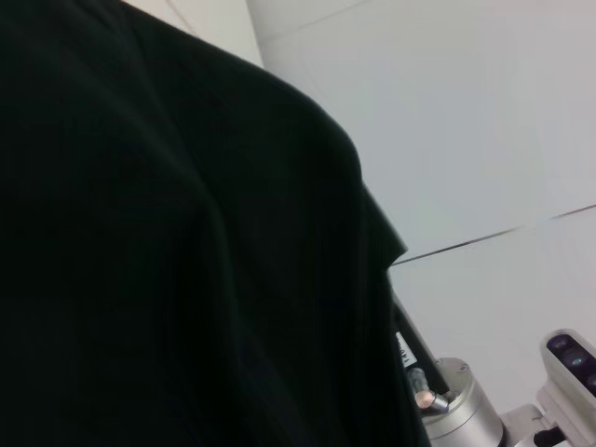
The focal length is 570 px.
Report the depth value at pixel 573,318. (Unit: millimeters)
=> Roughly 668 mm from the viewpoint.
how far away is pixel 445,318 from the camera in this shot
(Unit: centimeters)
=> 70 cm from the camera.
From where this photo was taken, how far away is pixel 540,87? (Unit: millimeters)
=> It's roughly 706 mm from the lens.
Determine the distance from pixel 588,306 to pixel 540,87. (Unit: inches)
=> It comes to 11 in.
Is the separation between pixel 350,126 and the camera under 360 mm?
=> no
